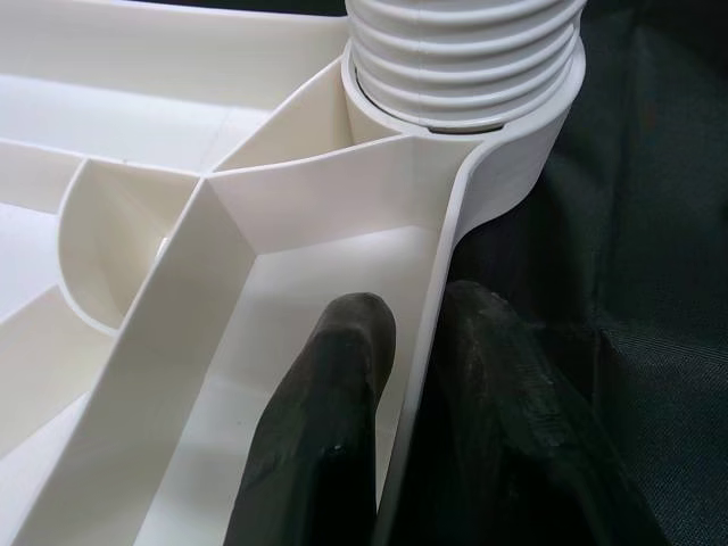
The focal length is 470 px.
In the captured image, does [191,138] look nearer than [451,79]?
No

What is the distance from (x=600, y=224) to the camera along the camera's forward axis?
5.00 inches

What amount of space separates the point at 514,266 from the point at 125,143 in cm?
15.8

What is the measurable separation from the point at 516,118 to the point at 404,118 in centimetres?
2.6

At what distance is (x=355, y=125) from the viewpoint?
0.424ft

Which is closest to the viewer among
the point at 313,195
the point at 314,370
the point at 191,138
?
the point at 314,370

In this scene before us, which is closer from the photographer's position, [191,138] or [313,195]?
[313,195]

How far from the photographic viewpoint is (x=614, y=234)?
0.125 m

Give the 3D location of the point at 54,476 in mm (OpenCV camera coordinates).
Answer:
(-62, 40, 90)

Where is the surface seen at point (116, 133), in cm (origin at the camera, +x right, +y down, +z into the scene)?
(-10.5, -5.7, 19.1)

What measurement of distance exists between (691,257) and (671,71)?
0.073 metres

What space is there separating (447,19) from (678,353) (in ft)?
0.292

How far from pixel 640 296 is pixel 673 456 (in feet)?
0.124

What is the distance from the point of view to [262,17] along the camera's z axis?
15.6 centimetres

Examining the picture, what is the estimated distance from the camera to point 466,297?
3.27 inches

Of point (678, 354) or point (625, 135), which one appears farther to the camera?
point (625, 135)

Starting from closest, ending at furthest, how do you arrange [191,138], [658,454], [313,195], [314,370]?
[314,370], [658,454], [313,195], [191,138]

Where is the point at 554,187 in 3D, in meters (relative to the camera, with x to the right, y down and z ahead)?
(0.054, -0.025, 0.135)

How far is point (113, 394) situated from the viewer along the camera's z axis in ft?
0.333

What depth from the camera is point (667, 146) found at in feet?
0.453

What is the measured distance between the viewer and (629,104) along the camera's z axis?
5.82 inches

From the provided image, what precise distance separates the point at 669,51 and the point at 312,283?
14.3cm

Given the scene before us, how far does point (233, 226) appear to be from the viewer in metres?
0.140
